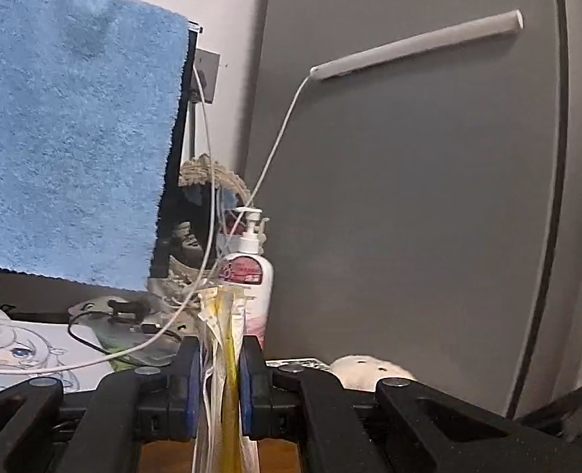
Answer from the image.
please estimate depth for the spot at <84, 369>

41.0 cm.

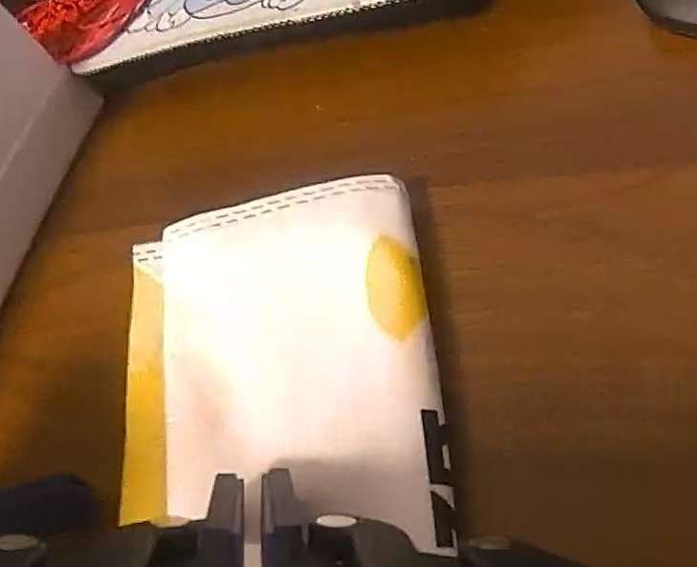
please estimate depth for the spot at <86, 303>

26.9 cm.

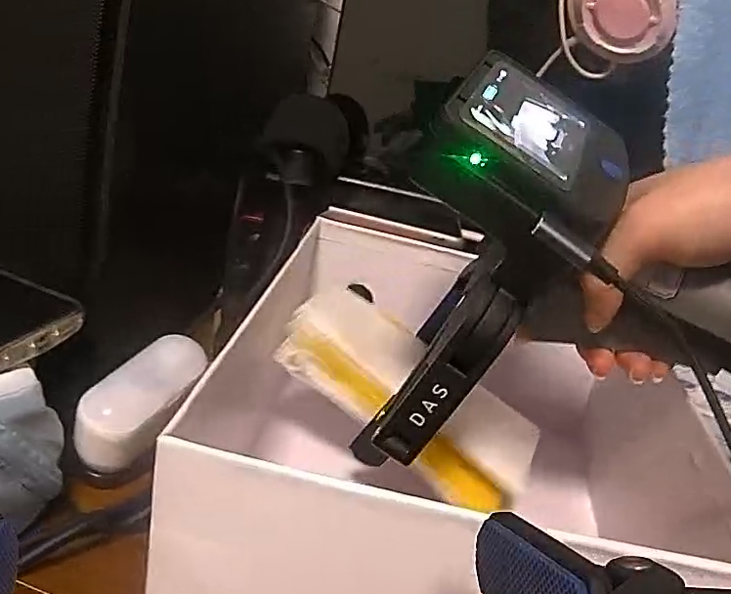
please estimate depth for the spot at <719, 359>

29.1 cm.

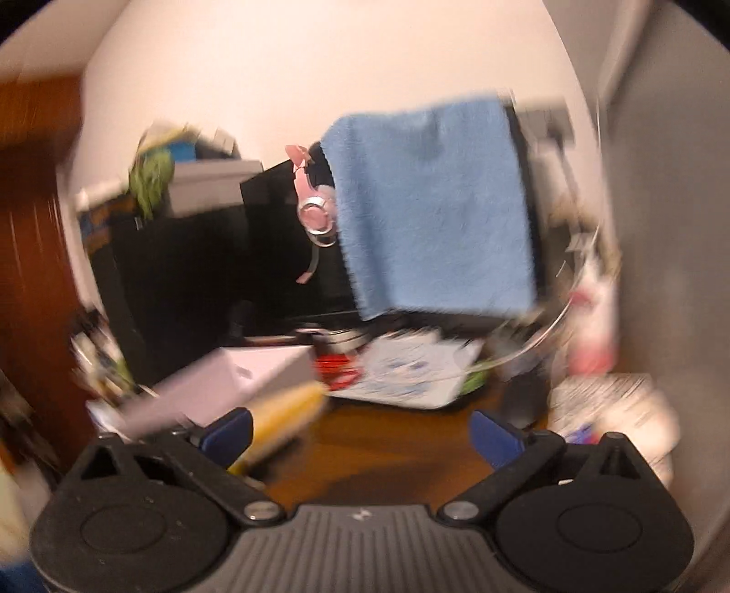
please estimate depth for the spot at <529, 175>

45.9 cm.

